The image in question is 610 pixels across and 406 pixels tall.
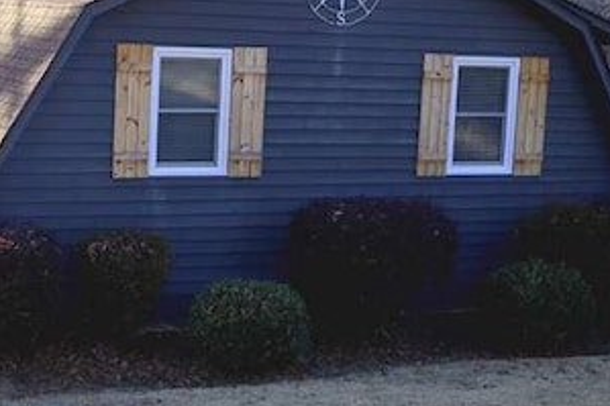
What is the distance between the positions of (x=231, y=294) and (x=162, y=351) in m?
1.03

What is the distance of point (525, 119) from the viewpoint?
614 inches

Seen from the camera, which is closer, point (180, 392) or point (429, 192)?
point (180, 392)

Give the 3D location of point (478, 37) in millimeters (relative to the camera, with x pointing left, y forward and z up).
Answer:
(-1955, 15264, 1873)

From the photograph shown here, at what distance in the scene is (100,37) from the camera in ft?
43.4

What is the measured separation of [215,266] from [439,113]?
3138 millimetres

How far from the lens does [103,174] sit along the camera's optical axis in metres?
13.5

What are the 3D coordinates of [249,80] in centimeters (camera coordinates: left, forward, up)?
(58, 1404, 130)

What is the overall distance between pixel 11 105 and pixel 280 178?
3160 millimetres

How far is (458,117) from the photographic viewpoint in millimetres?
15473

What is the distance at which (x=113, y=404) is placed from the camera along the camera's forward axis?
1159cm

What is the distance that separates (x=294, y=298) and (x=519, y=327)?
111 inches

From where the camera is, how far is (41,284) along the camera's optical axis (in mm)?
12356

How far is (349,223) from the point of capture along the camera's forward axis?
1399 centimetres

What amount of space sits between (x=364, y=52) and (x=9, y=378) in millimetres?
5298

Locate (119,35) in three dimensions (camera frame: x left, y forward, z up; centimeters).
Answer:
(187, 1331, 169)

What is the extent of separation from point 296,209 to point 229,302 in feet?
6.14

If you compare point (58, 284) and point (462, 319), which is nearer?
point (58, 284)

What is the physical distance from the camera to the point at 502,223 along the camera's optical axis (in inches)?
624

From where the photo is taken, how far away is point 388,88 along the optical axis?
48.9 ft
